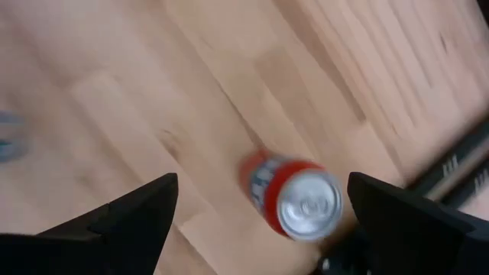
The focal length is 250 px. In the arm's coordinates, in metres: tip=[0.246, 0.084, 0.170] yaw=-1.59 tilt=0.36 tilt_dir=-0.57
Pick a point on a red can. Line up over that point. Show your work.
Red can: pixel (294, 202)
Spot straight below the gripper: (221, 145)
Offset right in the picture ≈ 0.041 m
Offset up in the picture ≈ -0.032 m
Picture right, in the arm's axes = (cos(yaw), sin(yaw)) = (cos(-1.59), sin(-1.59)) = (-0.019, -1.000)
Picture up, in the arm's axes = (-sin(yaw), cos(yaw)) = (1.000, -0.019)
Move = offset right * picture right + offset up * picture up = 0.041 * (-0.019, -1.000) + (-0.032) * (1.000, -0.019) = (-0.033, -0.040) m
Goal = tip + move = (0.246, 0.084) + (-0.033, -0.040) = (0.213, 0.044) m
Distance to move = sqrt((-0.033)^2 + (-0.040)^2) = 0.052 m
Lined up before moving (within 0.02 m)? 0.052 >= 0.02, so no
